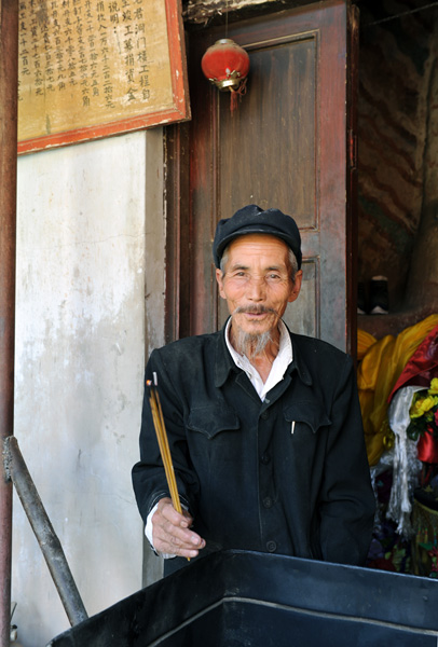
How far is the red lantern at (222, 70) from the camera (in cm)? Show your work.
Endpoints: (211, 45), (246, 92)
Physical size: about 23.2 cm
Apparent size = sqrt((246 - 211)^2 + (92 - 45)^2) = 59 px
Focal length: about 630 px
Distance = focal length * physical size / apparent size = 630 * 23.2 / 59 = 247.7 cm
